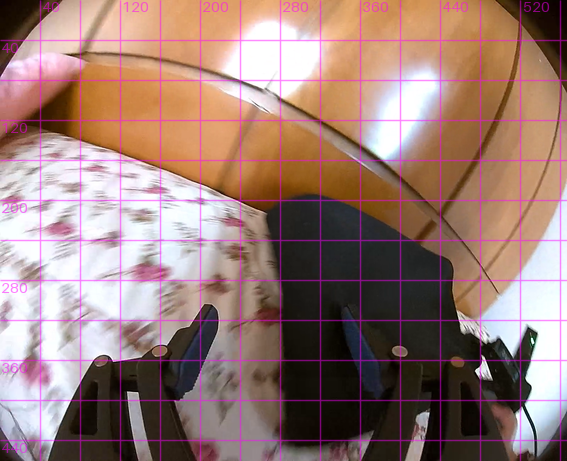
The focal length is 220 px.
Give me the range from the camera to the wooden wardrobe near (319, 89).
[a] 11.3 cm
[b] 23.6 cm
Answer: b
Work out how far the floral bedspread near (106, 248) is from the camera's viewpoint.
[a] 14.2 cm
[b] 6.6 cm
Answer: a
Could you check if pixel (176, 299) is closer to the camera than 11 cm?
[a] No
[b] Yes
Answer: a
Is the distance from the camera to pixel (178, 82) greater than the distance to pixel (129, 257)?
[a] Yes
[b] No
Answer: a
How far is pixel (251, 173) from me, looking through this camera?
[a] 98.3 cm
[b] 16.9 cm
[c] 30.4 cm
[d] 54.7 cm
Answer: c
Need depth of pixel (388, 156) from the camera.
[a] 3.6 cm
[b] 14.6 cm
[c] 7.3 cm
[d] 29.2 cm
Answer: d
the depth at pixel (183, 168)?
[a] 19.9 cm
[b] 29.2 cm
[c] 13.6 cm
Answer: b
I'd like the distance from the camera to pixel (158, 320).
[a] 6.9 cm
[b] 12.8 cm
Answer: b
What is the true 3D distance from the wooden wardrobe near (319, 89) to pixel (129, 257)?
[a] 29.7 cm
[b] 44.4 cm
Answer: a
